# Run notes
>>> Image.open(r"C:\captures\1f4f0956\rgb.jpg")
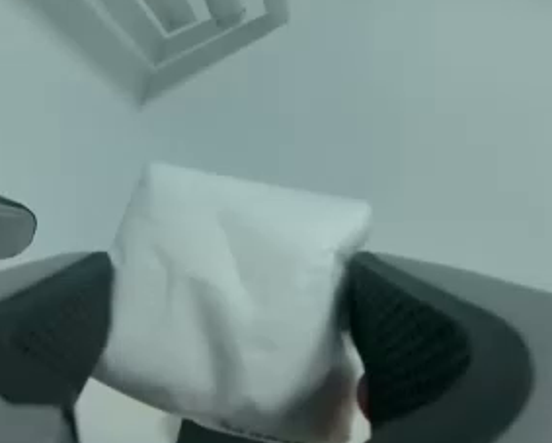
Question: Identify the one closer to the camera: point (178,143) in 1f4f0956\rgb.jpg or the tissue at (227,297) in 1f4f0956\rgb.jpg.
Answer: the tissue at (227,297) in 1f4f0956\rgb.jpg

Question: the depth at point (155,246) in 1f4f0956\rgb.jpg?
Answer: 3.9 inches

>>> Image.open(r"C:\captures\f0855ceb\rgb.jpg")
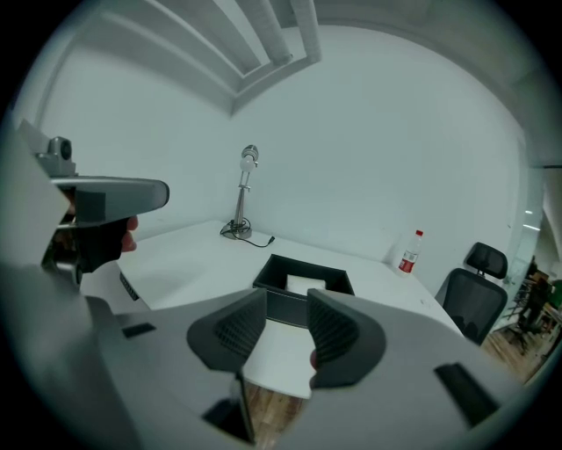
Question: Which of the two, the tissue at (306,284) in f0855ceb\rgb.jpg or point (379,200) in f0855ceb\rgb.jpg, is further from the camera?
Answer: point (379,200) in f0855ceb\rgb.jpg

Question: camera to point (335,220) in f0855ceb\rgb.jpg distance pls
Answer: 25.1 inches

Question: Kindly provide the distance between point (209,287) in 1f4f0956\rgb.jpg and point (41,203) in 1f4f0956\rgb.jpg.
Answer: 34.0 inches

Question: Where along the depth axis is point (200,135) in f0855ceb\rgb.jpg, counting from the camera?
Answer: 22.9 inches

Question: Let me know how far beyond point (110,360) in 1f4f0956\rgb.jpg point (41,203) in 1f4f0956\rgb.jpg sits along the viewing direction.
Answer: 23.5 inches

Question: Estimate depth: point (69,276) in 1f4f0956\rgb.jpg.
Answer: 2.9 inches

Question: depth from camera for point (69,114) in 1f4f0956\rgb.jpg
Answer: 27.2 inches

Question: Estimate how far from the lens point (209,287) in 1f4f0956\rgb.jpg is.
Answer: 3.7 inches

